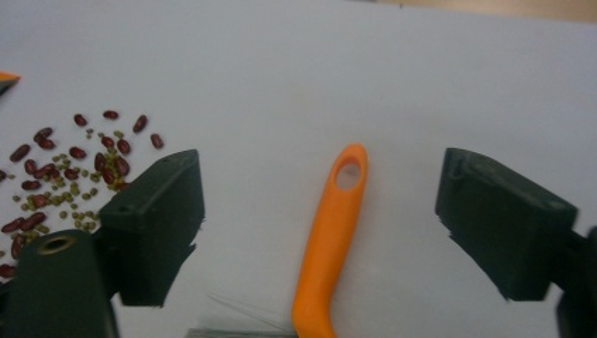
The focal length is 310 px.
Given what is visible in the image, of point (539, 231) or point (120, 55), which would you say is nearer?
point (539, 231)

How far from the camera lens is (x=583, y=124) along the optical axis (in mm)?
198

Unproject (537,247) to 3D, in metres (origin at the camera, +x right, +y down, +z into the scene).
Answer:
(0.052, 0.017, 0.066)

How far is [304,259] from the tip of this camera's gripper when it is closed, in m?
0.071

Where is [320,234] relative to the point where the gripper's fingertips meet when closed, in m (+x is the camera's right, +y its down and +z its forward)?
(0.004, 0.028, 0.059)

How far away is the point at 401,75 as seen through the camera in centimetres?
24.2

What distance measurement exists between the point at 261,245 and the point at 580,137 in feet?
0.703

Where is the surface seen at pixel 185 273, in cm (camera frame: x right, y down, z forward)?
(-6.8, 6.3, 18.6)

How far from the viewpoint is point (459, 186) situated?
87 mm

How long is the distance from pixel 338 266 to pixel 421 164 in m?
0.089

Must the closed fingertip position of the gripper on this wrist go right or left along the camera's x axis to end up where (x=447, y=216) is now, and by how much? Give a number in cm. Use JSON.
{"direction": "right", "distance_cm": 3.7}

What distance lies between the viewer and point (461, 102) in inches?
8.70

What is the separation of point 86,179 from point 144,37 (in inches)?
6.72

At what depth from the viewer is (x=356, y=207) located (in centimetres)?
17.9

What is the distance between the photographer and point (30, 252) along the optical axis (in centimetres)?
6.3

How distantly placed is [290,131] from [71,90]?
0.747 feet

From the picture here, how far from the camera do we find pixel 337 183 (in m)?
0.195

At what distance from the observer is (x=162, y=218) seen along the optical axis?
75 mm

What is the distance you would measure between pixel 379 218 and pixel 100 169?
21.0cm

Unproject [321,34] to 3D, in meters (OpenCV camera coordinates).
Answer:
(0.023, -0.125, 0.281)

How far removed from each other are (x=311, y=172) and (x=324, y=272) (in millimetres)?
71

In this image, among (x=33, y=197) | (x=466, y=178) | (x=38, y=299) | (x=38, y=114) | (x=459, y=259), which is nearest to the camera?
(x=38, y=299)

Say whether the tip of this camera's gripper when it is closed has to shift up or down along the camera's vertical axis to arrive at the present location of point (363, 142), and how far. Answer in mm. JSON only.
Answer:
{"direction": "up", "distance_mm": 27}

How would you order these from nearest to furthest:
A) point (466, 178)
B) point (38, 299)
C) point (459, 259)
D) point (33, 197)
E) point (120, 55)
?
1. point (38, 299)
2. point (466, 178)
3. point (459, 259)
4. point (33, 197)
5. point (120, 55)

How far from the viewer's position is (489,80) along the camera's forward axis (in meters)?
0.227

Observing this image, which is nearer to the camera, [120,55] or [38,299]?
[38,299]

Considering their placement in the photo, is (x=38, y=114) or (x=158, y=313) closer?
(x=158, y=313)
